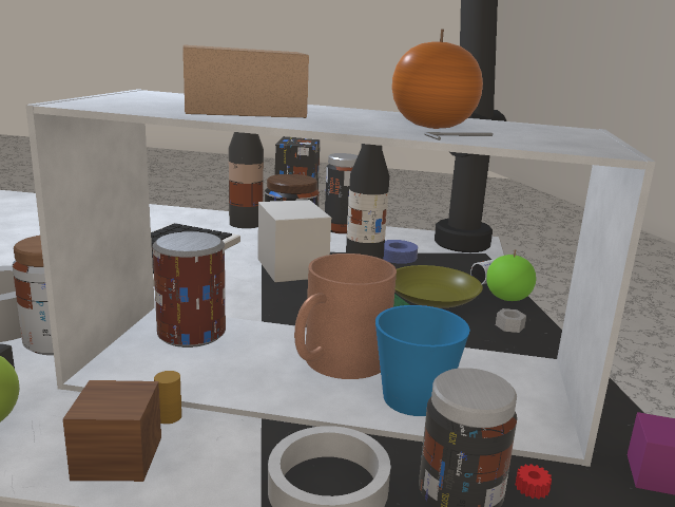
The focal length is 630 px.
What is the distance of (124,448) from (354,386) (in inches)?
8.93

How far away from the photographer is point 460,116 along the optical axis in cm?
51.5

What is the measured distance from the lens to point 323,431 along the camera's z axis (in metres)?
0.52

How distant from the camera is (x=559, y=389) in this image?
2.077 feet

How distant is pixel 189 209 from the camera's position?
1.22 m

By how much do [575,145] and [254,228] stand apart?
0.72 metres

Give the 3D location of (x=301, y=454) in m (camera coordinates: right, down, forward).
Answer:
(-0.030, 0.165, 0.518)

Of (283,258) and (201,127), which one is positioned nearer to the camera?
(201,127)

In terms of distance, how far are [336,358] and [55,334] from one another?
26.3 centimetres

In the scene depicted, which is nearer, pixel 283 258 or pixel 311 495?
pixel 311 495

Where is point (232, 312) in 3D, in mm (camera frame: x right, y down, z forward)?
(-131, 73, 794)

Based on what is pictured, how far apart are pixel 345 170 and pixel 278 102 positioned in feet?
1.77

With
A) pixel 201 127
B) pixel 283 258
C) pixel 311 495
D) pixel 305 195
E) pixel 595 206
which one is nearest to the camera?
pixel 311 495

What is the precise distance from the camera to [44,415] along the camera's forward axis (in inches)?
22.58

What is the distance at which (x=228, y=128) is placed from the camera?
1.630 feet

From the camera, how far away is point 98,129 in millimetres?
619

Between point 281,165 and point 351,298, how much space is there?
1.692 feet

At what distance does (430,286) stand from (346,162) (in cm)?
30.1

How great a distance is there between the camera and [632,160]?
0.44 m

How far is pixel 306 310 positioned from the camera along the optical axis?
597 millimetres

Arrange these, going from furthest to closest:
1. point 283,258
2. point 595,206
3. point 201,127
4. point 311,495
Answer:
point 283,258 > point 595,206 > point 201,127 > point 311,495

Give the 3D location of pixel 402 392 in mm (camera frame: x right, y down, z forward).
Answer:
(60, 127, 571)
